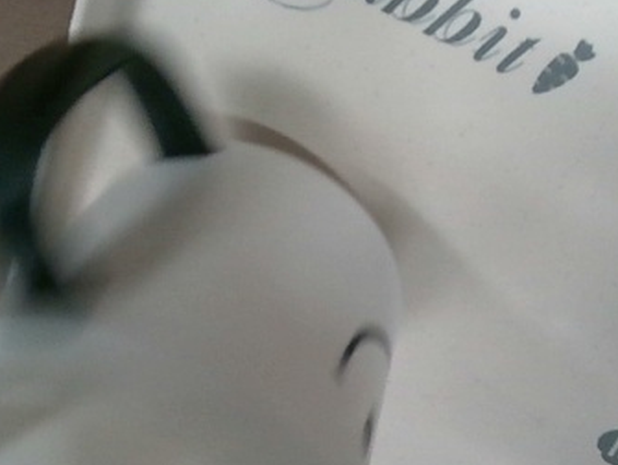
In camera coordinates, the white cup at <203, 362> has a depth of 4.8 in.
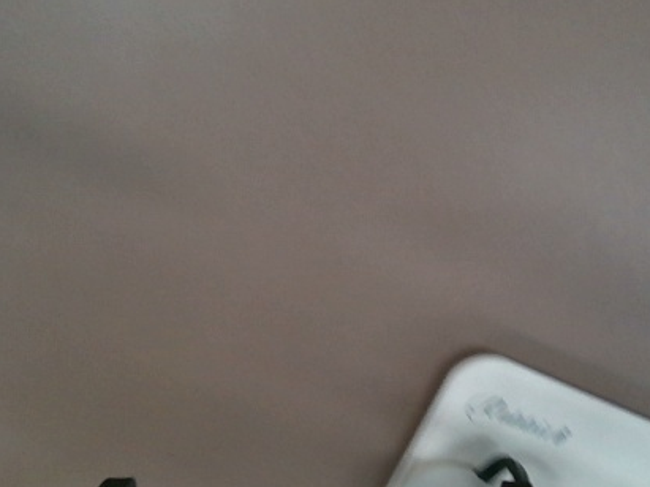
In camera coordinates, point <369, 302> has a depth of 18.4 in.
